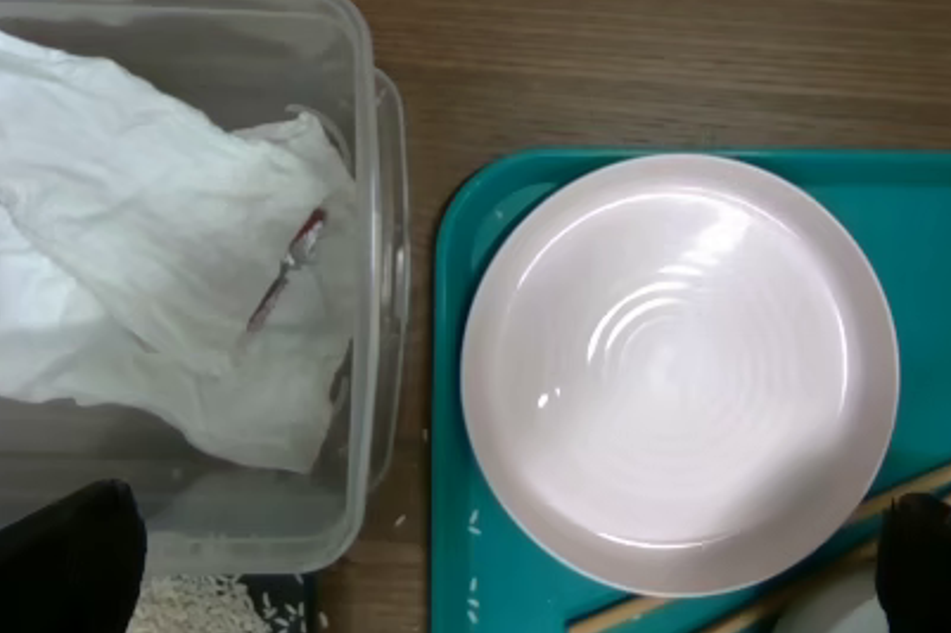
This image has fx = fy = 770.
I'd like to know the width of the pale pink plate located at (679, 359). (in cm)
About 19 cm.
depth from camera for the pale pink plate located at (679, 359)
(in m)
The depth is 0.34 m.
